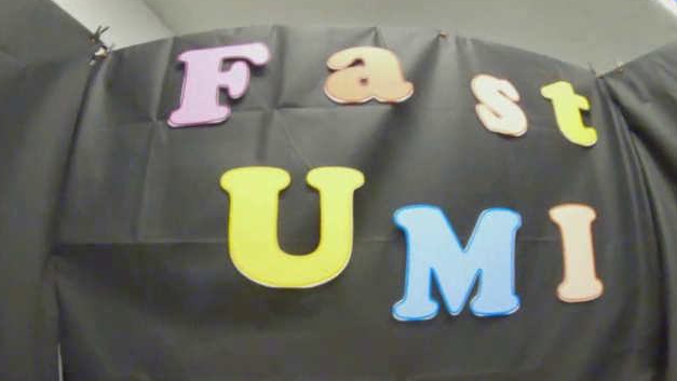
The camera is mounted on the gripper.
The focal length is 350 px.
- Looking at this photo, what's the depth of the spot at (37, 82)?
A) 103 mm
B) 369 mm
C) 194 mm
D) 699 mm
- D) 699 mm
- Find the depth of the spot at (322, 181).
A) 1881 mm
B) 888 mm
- B) 888 mm
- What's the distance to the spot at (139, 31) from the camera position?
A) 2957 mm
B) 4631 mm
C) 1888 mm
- C) 1888 mm
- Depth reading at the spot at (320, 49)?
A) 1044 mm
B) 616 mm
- A) 1044 mm
